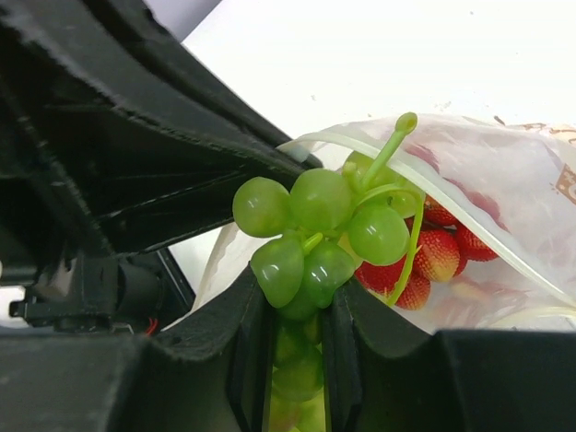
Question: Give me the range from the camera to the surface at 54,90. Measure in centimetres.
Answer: around 9.5cm

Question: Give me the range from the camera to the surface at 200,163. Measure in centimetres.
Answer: around 13.0cm

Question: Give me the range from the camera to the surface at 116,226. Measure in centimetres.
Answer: around 13.8cm

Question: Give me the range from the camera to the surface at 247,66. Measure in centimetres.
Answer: around 50.1cm

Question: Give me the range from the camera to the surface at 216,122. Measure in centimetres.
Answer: around 12.2cm

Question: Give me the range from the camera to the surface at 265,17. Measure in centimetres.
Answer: around 50.9cm

